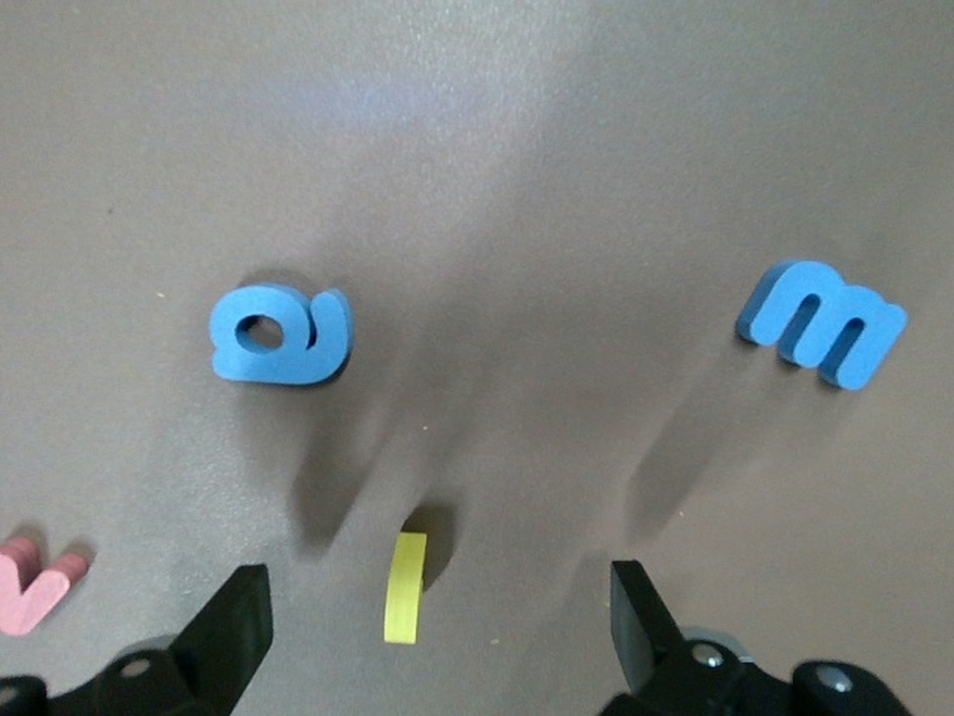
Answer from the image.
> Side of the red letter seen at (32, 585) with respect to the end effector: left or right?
Left
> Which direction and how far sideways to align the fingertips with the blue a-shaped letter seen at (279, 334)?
3.9 cm left
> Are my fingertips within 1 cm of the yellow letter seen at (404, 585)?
No
